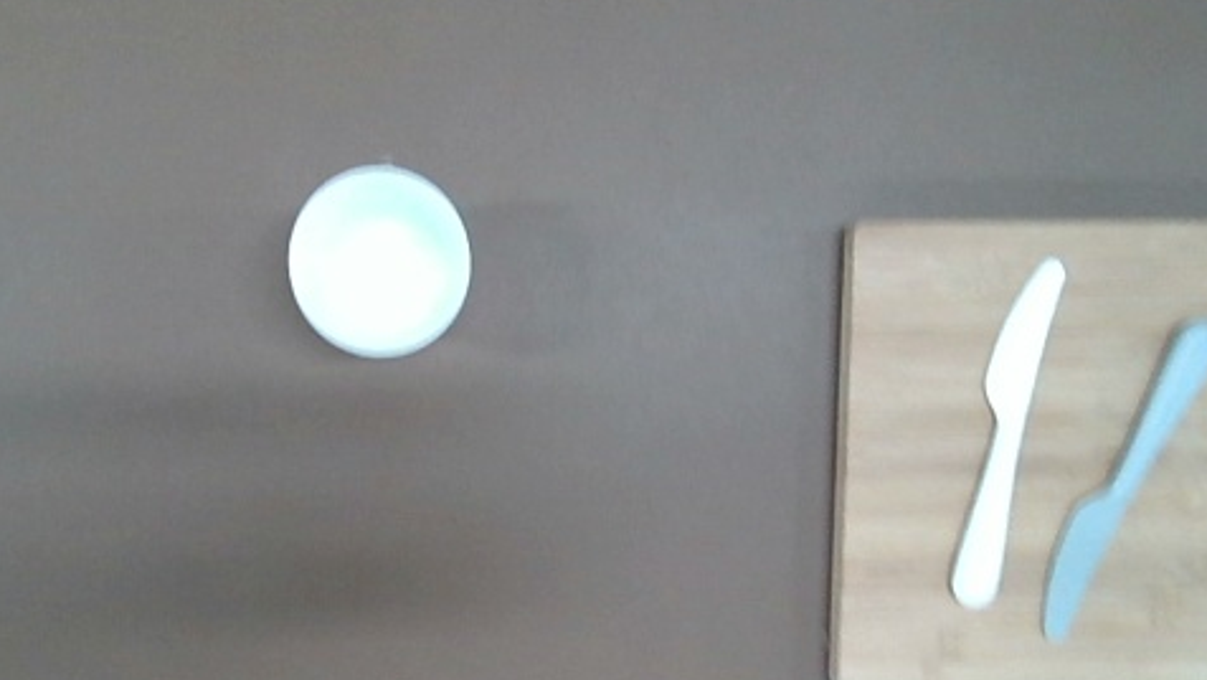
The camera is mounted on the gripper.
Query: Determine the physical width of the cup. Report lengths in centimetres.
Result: 7.8 centimeters
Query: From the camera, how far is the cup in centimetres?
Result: 42.5 centimeters
